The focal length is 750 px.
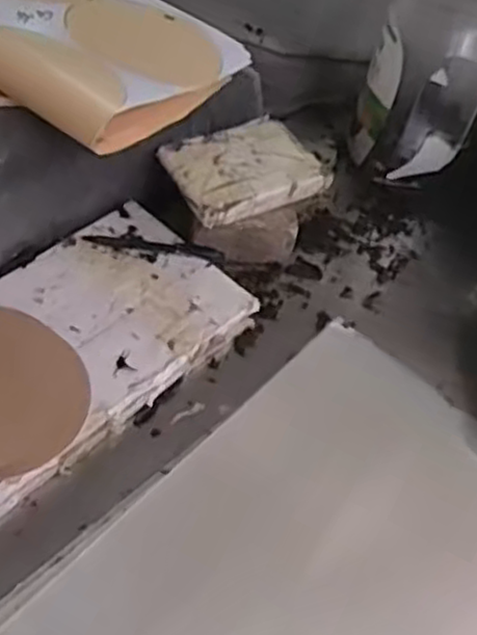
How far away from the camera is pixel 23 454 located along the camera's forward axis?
55.5 centimetres

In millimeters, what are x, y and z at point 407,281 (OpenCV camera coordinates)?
(169, -36, 788)

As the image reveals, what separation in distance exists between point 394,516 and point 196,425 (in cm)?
17.1

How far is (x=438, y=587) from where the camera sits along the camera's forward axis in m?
0.585

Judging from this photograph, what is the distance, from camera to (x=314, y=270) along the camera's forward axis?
0.773 meters

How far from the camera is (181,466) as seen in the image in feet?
1.934

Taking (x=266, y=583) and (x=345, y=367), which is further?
(x=345, y=367)

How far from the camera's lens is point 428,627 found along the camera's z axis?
22.34 inches

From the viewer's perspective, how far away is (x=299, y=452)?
619 millimetres

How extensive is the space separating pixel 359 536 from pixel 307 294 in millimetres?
250

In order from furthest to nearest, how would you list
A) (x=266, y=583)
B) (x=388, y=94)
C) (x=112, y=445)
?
(x=388, y=94) > (x=112, y=445) > (x=266, y=583)

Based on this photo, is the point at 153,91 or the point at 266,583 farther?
the point at 153,91

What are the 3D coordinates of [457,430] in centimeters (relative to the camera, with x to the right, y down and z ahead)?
(18.6, 9.8, 67.2)

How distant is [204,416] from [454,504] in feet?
0.695

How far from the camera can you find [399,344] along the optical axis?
735 millimetres

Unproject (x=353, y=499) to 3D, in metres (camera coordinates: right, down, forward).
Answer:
(0.089, 0.144, 0.607)

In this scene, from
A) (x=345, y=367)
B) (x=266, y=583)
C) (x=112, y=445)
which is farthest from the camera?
(x=345, y=367)

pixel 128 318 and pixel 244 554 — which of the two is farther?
pixel 128 318

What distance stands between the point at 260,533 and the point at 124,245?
0.300 m

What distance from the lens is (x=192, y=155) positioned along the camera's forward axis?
725 millimetres

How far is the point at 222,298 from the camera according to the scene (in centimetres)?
69.3

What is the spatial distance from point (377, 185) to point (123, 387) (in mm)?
406

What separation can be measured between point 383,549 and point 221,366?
0.205 m
